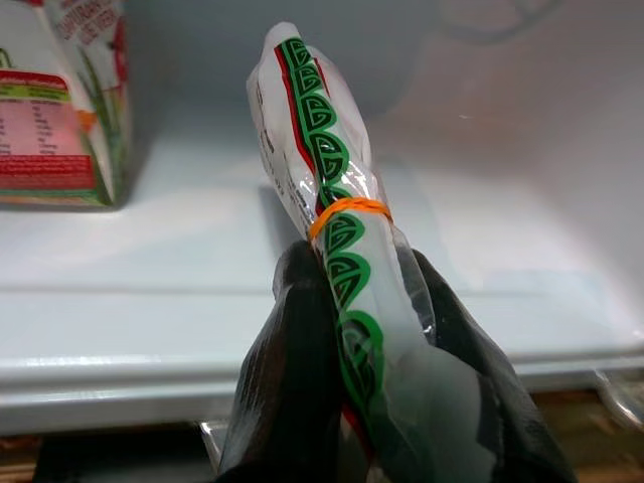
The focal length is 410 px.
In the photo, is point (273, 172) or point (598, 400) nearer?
point (273, 172)

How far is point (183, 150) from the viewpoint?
0.18m

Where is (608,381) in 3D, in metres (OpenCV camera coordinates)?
(0.124, 0.061, 0.171)

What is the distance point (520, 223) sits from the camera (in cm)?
21.8

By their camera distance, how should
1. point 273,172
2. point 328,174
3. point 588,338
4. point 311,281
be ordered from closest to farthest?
1. point 311,281
2. point 328,174
3. point 273,172
4. point 588,338

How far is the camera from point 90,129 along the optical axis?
132 mm

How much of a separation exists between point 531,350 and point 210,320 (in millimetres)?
122

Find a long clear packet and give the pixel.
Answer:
[325, 162]

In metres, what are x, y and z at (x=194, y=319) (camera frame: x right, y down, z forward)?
(-0.039, 0.025, 0.126)

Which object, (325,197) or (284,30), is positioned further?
(284,30)

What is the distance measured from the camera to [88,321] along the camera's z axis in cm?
11.7

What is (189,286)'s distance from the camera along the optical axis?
0.442 ft

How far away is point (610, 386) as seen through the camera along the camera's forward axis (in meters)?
0.17

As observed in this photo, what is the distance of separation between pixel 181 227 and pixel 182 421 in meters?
0.07

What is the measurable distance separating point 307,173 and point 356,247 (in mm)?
31

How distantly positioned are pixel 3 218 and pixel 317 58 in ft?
0.38

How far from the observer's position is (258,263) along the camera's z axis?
14.9 centimetres

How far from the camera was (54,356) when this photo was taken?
0.355 ft
